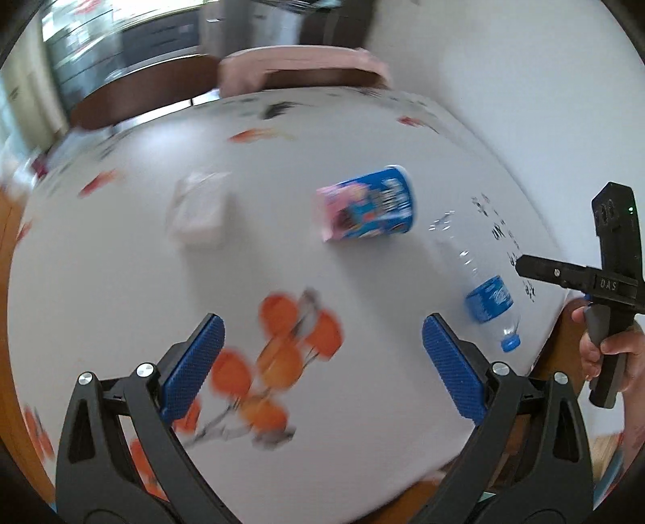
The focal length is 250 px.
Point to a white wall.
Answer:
(524, 81)

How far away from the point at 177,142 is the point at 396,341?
498 mm

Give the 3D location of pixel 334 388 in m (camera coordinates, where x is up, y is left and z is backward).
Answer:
(-0.148, -0.010, -0.245)

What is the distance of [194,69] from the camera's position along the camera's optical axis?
0.444 metres

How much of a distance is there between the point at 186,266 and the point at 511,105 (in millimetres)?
899

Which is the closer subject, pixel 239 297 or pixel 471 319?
pixel 239 297

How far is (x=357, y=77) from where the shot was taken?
2.005ft

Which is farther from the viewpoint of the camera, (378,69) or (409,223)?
(378,69)

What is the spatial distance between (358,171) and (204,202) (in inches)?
10.22

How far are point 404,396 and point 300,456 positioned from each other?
140mm

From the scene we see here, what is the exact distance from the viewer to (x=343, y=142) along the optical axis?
1.471 feet

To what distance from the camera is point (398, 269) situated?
1.095 feet

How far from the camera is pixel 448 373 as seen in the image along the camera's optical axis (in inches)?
3.17

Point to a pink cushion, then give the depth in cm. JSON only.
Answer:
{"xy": [298, 58], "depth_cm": 53.2}

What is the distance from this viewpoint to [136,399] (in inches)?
1.96

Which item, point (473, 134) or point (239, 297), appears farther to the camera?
point (473, 134)

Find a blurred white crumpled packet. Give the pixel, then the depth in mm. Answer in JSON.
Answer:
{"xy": [198, 211], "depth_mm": 271}

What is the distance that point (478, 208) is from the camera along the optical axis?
0.444m

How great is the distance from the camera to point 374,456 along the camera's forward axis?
0.690ft

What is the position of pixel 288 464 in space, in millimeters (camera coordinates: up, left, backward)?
(-225, 39, -193)
